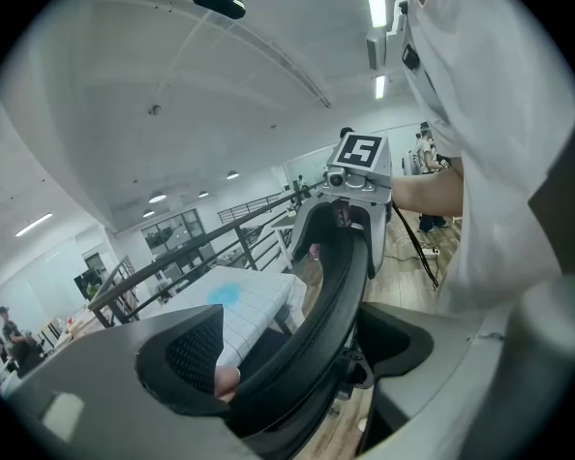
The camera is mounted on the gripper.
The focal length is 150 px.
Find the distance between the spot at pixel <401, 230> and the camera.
Estimated at 2076 millimetres.
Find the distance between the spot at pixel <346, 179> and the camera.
Estimated at 191 millimetres.
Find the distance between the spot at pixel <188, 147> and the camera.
Estimated at 3186 millimetres.
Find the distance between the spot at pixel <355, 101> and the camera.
Estimated at 3315 millimetres.
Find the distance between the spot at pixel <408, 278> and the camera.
Estimated at 1230 millimetres.
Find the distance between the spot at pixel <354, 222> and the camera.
Estimated at 203 millimetres.
